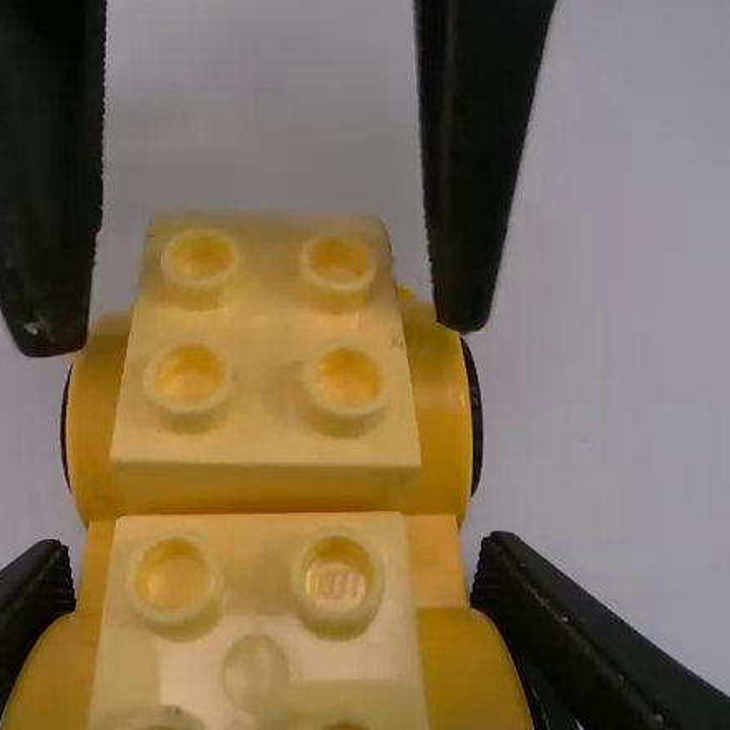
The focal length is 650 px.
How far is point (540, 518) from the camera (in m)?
0.107
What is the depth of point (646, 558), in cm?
10.2
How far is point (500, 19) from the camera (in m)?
0.060
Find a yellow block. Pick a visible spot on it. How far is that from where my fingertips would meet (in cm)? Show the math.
Where the fingertips would meet: pixel (278, 573), depth ≈ 9.5 cm
Yellow block: pixel (266, 399), depth ≈ 7.0 cm
Ahead = object depth − fingertip depth = 7.0 − 9.5 = -2.5 cm
Right of the fingertips ≈ -0.1 cm
Down from the fingertips ≈ -2.8 cm
Straight-line distance = √(ahead² + right² + down²) = √((-2.5)² + (-0.1)² + (-2.8)²) = 3.8 cm
